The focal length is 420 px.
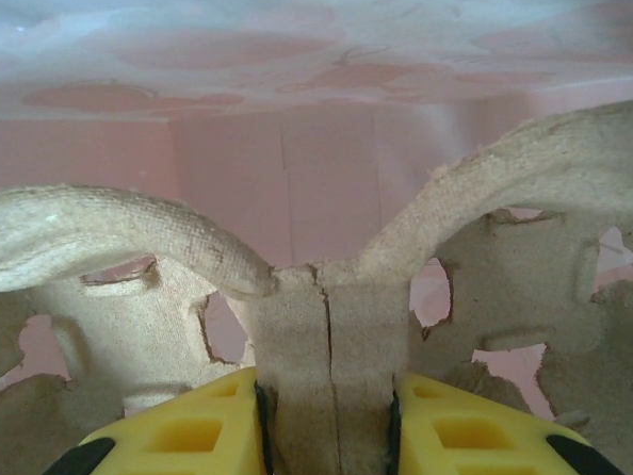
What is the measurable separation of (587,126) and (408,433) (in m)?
0.06

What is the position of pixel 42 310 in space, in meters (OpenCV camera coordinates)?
(-0.066, 0.018, 0.101)

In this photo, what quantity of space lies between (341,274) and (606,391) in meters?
0.08

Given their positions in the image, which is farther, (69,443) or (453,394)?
(69,443)

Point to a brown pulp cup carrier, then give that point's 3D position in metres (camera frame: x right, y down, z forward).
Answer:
(326, 329), at (0.002, 0.016, 0.073)

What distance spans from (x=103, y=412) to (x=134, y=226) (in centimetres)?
6.9

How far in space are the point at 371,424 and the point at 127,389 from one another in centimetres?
6.6

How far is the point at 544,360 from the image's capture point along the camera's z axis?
107 mm

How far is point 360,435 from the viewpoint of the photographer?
0.08 metres

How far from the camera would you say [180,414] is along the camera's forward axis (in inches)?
2.78

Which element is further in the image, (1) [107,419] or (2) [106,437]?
(1) [107,419]

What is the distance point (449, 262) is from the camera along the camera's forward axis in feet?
0.32

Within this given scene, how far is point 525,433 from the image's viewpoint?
0.204 feet

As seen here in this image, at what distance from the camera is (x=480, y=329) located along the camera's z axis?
10.0 cm

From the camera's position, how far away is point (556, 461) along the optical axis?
5.5cm

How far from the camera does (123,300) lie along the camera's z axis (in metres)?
0.10

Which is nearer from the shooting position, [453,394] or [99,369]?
[453,394]

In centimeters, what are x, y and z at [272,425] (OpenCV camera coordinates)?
(-0.8, 3.6, 7.9)
